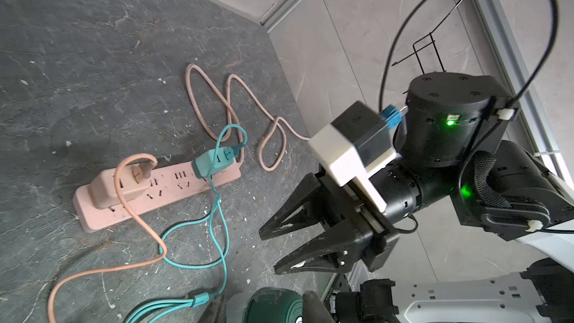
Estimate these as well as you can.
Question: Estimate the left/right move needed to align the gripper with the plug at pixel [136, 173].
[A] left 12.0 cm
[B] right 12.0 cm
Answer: A

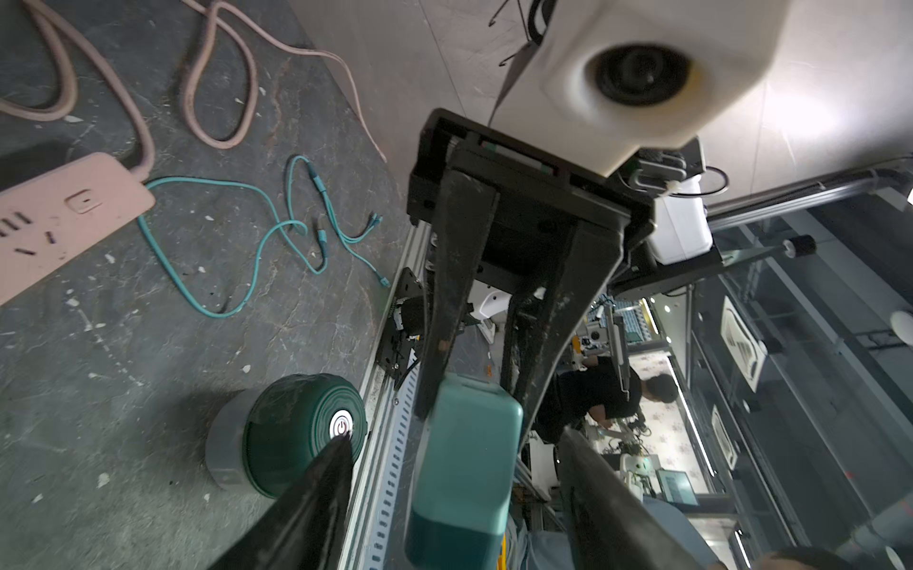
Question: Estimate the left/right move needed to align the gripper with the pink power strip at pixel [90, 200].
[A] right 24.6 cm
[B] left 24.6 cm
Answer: B

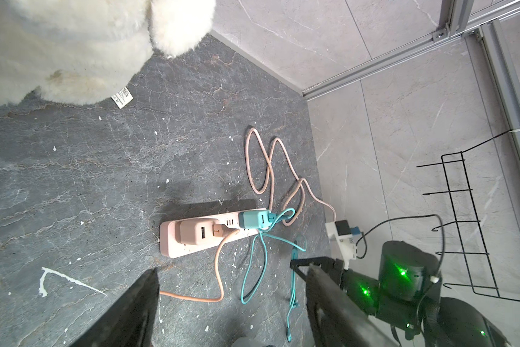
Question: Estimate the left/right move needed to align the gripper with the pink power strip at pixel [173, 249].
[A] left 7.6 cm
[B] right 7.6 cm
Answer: A

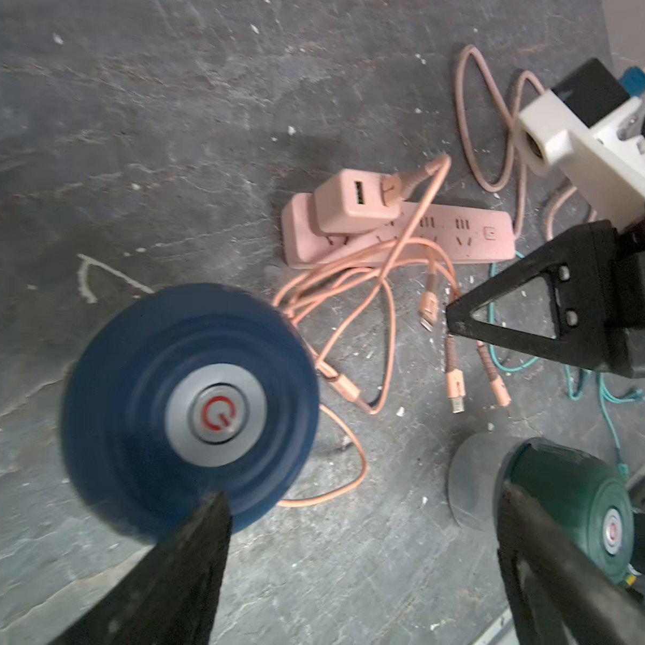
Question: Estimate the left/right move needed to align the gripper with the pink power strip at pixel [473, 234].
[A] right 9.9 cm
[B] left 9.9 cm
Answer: A

